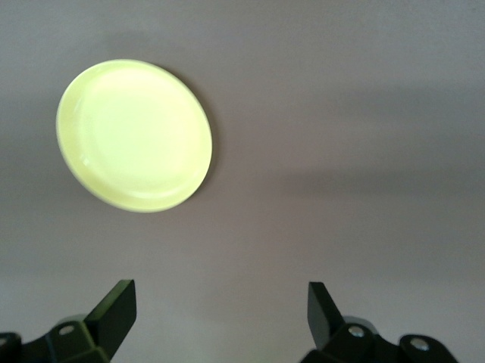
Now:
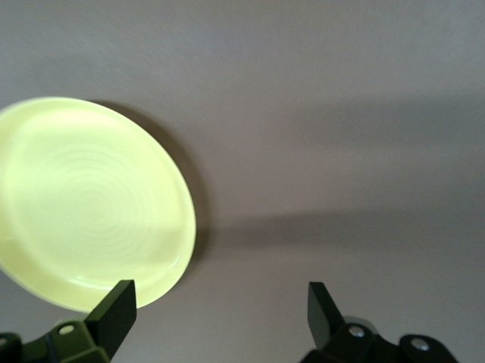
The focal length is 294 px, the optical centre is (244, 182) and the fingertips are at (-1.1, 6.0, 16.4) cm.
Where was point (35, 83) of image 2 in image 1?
[107, 49]
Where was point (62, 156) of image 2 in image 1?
[122, 101]
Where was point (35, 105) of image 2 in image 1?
[109, 65]
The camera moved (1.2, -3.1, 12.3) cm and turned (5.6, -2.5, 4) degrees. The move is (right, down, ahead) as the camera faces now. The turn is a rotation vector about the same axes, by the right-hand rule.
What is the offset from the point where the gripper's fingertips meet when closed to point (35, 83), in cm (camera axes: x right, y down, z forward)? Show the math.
In image 1: (107, 49)
Lens distortion: small
With the camera's turn undone = (107, 49) rotated by (-5.6, 2.5, -4) degrees = (119, 93)
Disparity in x = 119 - 35 = 84 px
Pixels from centre = 119 - 244 = -125 px
Depth = (focal length · move right - pixels from centre · move ahead) / disparity = (294 · 1.2 - (-125) · 12.3) / 84 = (352.8 - (-1537.5)) / 84 = 1890.3 / 84 = 22.5 cm
Right of the camera ≈ -16.2 cm
Down from the camera ≈ -7.7 cm
From the fingertips = (right, down, depth) - fingertips = (-16.2, -7.7, 22.5) - (-1.1, 6.0, 16.4) = (-15.1, -13.7, 6.1) cm
Between the fingers? no
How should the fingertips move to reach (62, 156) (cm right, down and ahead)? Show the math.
In image 1: (122, 101)
Lens distortion: small
With the camera's turn undone = (122, 101) rotated by (-5.6, 2.5, -4) degrees = (135, 140)
Disparity in x = 135 - 62 = 73 px
Pixels from centre = 135 - 244 = -109 px
Depth = (focal length · move right - pixels from centre · move ahead) / disparity = (294 · 1.2 - (-109) · 12.3) / 73 = (352.8 - (-1340.7)) / 73 = 1693.5 / 73 = 23.2 cm
Right of the camera = (x - centre x) · depth / focal length = (62 - 244) · 23.2 / 294 = -14.4 cm
Down from the camera = (y - centre y) · depth / focal length = (156 - 182) · 23.2 / 294 = -2.1 cm
From the fingertips = (right, down, depth) - fingertips = (-14.4, -2.1, 23.2) - (-1.1, 6.0, 16.4) = (-13.3, -8.1, 6.8) cm
Between the fingers? no
